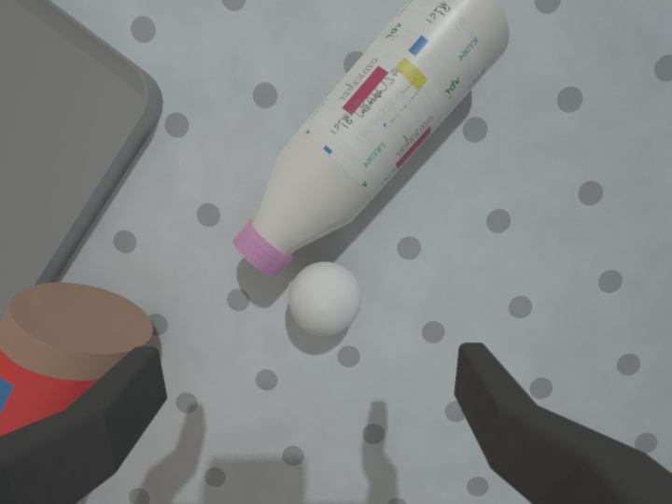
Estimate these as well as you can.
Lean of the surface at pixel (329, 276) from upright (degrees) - 40 deg
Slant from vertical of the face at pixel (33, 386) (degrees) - 74 deg
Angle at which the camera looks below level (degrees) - 83 deg
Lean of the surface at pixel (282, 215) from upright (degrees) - 68 deg
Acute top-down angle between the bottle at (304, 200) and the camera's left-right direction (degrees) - 48 deg
